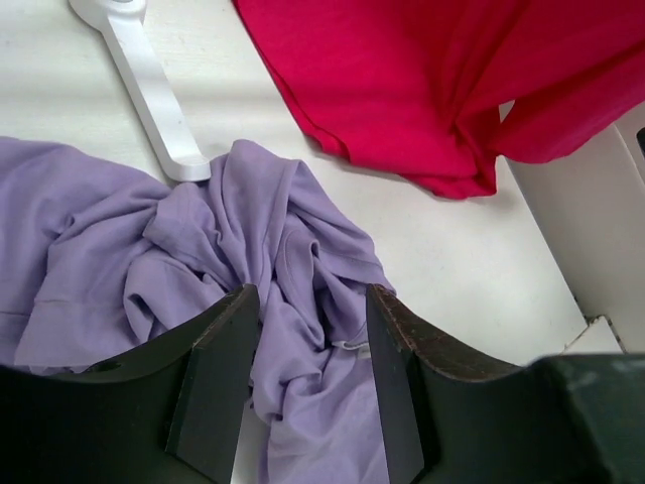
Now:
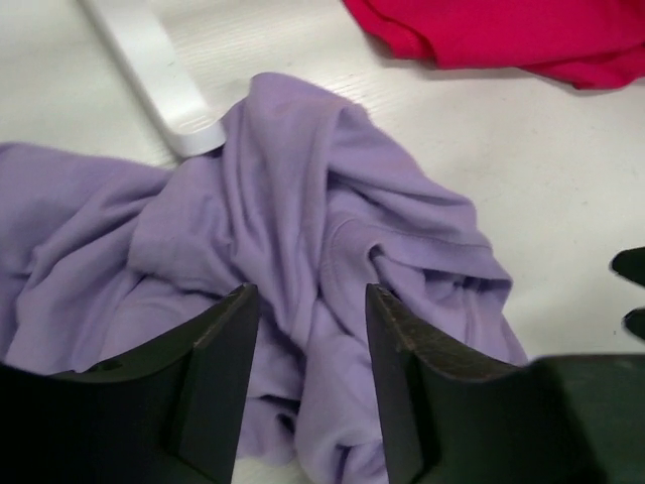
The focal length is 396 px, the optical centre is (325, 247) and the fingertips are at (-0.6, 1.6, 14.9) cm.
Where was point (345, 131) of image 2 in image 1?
[300, 176]
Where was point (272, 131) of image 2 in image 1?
[252, 169]
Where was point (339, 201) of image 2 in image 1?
[289, 219]
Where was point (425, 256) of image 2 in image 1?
[341, 268]
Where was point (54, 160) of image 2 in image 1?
[96, 161]
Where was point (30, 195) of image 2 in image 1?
[80, 178]
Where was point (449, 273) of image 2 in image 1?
[356, 282]
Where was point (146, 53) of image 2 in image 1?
[164, 112]
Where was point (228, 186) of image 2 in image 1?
[214, 201]
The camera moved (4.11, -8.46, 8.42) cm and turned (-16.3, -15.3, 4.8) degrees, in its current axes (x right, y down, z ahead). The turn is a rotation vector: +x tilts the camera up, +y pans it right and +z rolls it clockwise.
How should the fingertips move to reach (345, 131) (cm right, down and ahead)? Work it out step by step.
In image 1: (300, 176)
Lens distortion: small
With the camera's turn undone = (300, 176) rotated by (16.3, 15.3, -4.8) degrees = (399, 45)
Parallax in y = 45 - 131 = -86 px
Pixels from centre = 45 - 247 = -202 px
Depth = (focal length · move down - pixels from centre · move ahead) / parallax = (396 · (-8.46) - (-202) · 8.42) / (-86) = (-3350.16 - (-1700.84)) / (-86) = -1649.32 / (-86) = 19.2 cm
Right of the camera = (x - centre x) · depth / focal length = (345 - 325) · 19.2 / 396 = 1.0 cm
Down from the camera = (y - centre y) · depth / focal length = (131 - 247) · 19.2 / 396 = -5.6 cm
Offset = (right, down, depth) - fingertips = (1.0, -5.6, 19.2) - (-0.6, 1.6, 14.9) = (1.6, -7.2, 4.3) cm
Would closing now pinch that exact spot? no
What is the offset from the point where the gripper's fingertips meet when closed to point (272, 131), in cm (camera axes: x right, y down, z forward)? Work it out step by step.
In image 1: (252, 169)
Lens distortion: small
With the camera's turn undone = (252, 169) rotated by (16.3, 15.3, -4.8) degrees = (345, 46)
Parallax in y = 46 - 131 = -85 px
Pixels from centre = 46 - 247 = -201 px
Depth = (focal length · move down - pixels from centre · move ahead) / parallax = (396 · (-8.46) - (-201) · 8.42) / (-85) = (-3350.16 - (-1692.42)) / (-85) = -1657.74 / (-85) = 19.5 cm
Right of the camera = (x - centre x) · depth / focal length = (272 - 325) · 19.5 / 396 = -2.6 cm
Down from the camera = (y - centre y) · depth / focal length = (131 - 247) · 19.5 / 396 = -5.7 cm
Offset = (right, down, depth) - fingertips = (-2.6, -5.7, 19.5) - (-0.6, 1.6, 14.9) = (-2.0, -7.3, 4.6) cm
Would closing now pinch that exact spot? no
